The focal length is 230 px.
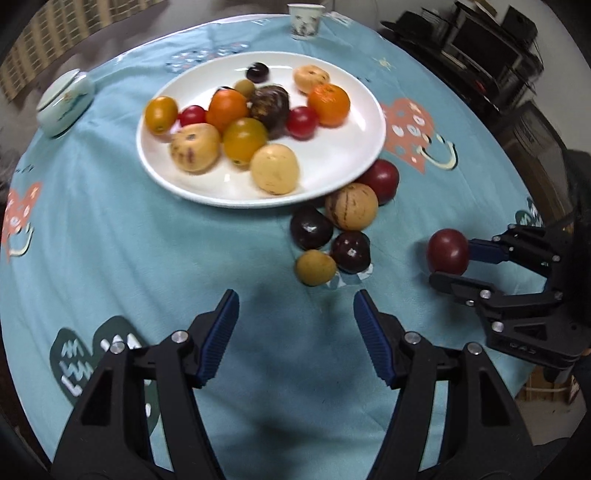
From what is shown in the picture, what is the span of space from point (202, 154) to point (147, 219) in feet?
0.248

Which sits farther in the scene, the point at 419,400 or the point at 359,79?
the point at 359,79

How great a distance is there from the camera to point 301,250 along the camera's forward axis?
0.176m

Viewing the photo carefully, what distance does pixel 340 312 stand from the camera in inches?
6.30

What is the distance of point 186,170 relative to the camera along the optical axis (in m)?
0.171

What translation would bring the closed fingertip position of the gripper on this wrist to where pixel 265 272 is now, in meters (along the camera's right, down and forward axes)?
(-0.022, -0.006, 0.036)

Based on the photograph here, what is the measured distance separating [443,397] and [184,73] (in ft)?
1.480

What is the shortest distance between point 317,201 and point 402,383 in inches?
5.86

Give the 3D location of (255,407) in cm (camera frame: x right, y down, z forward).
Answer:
(-2.9, 12.2, 12.4)

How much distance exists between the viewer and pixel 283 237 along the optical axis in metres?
0.178

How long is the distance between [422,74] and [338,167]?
13.44 inches

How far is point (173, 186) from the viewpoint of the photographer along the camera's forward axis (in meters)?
0.145

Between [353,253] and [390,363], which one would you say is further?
[353,253]

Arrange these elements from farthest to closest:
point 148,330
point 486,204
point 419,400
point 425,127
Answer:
point 425,127, point 486,204, point 148,330, point 419,400

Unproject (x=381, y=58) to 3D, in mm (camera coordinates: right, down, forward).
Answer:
(165, -342, 318)

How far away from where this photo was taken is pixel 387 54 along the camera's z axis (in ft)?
1.077

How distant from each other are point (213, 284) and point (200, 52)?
0.414 m

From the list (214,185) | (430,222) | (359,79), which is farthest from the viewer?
(359,79)

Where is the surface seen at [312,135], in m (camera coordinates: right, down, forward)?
(0.017, -0.099, 0.212)

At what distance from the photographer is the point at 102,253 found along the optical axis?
15.1cm

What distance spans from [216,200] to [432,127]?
30.0 cm

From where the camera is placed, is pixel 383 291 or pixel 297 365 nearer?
pixel 297 365

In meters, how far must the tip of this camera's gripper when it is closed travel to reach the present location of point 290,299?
0.033

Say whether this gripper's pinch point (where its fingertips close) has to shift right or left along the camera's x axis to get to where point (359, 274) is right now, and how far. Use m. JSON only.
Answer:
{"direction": "right", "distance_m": 0.051}

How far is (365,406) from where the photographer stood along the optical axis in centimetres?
13.0

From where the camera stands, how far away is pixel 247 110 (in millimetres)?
181

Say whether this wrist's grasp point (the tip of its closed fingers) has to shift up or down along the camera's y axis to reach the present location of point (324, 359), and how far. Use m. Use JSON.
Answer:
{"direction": "down", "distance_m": 0.055}
